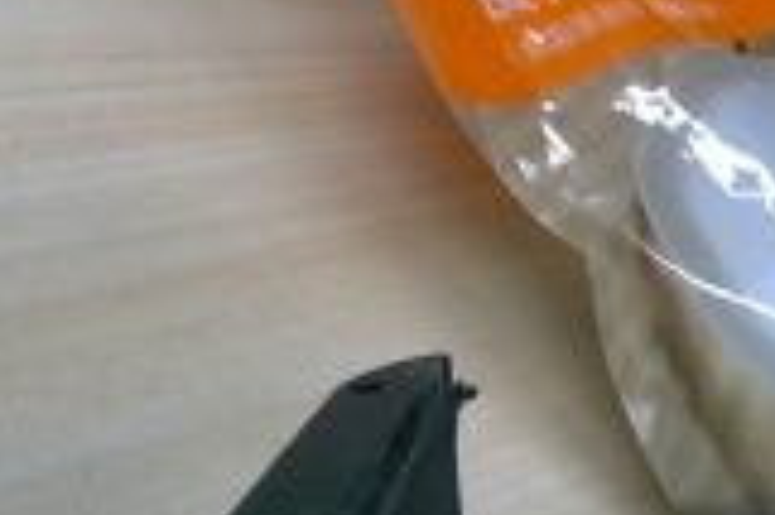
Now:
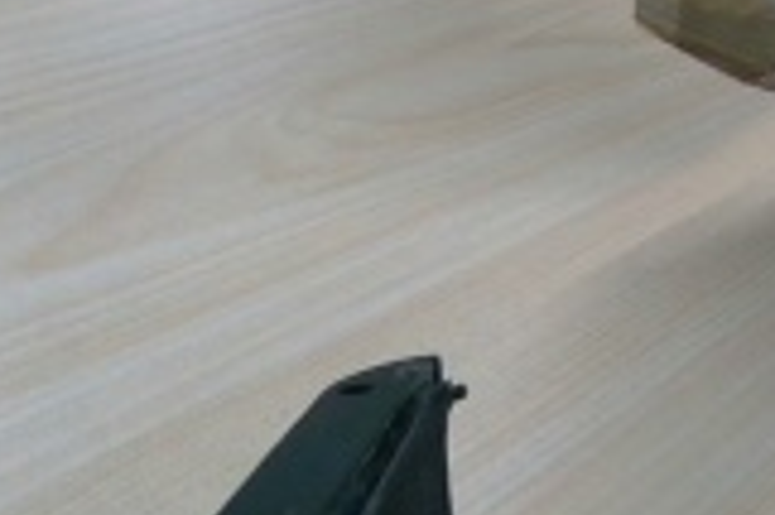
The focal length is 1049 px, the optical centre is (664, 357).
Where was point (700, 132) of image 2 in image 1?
out of view
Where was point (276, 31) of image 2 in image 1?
out of view
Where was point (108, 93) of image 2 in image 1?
out of view
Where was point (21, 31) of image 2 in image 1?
out of view
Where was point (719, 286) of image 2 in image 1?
out of view
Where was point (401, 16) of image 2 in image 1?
out of view
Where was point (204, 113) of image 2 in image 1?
out of view
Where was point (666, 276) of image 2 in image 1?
out of view
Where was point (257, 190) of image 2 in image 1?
out of view
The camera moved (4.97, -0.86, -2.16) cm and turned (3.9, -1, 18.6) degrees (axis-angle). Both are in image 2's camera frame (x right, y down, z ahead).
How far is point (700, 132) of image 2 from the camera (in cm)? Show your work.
Same point in image 1: out of view, so can't triangulate
Depth: about 30.7 cm
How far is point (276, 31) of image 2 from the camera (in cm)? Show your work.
Same point in image 1: out of view, so can't triangulate
Depth: about 29.7 cm
